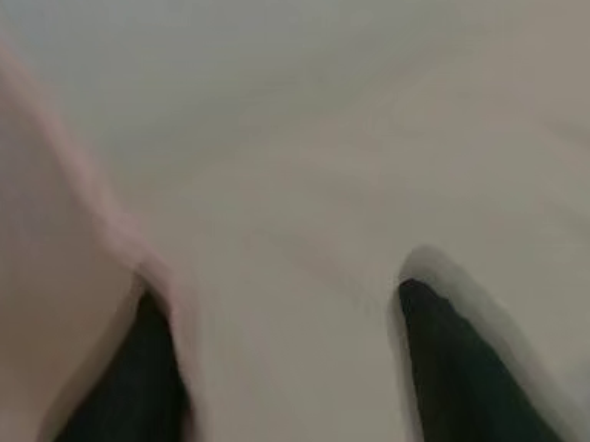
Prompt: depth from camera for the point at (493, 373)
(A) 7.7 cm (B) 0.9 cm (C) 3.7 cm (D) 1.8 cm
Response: (A) 7.7 cm

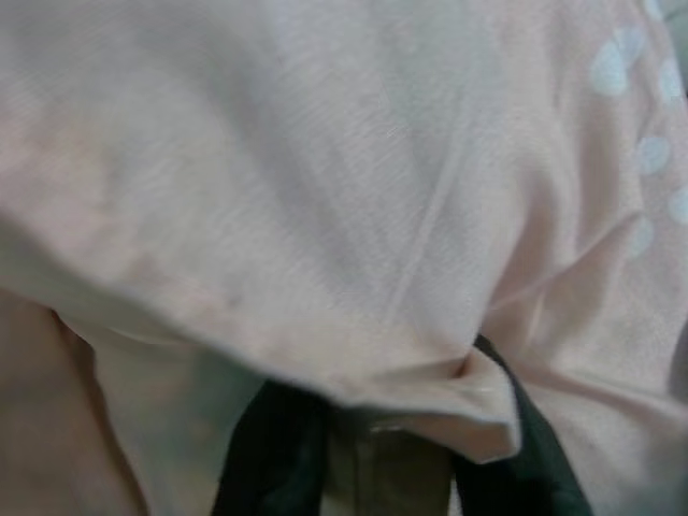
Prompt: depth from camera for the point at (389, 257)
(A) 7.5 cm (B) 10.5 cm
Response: (A) 7.5 cm

